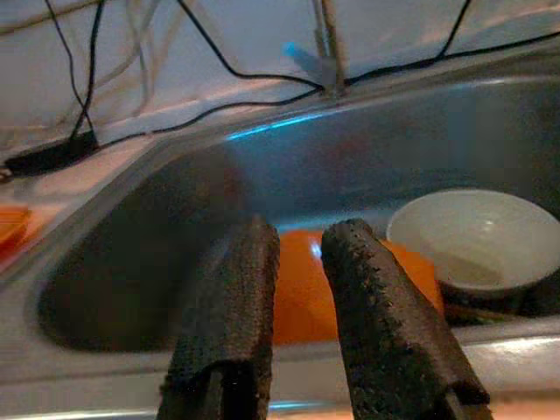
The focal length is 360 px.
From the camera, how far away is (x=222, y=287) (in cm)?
7.0

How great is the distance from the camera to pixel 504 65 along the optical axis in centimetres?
39.9

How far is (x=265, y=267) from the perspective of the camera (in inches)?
3.02

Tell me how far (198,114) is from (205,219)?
0.18m

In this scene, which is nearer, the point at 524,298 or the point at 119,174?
the point at 524,298

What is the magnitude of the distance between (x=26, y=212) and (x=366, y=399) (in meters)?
0.38

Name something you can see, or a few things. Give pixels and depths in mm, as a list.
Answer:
- faucet [327,45]: 446 mm

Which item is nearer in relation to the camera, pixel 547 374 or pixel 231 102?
pixel 547 374

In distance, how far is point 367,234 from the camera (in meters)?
0.09

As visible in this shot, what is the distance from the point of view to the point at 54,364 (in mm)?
168

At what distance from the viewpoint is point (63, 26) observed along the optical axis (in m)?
0.49

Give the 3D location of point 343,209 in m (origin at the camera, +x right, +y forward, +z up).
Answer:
(0.089, 0.488, -0.005)

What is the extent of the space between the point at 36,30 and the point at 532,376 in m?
0.65

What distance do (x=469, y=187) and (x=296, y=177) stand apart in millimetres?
220

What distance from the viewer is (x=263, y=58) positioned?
497 millimetres

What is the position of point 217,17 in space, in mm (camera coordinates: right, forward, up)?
(-85, 474, 257)

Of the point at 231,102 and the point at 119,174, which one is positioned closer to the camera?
the point at 119,174

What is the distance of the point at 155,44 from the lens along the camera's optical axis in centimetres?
50.2
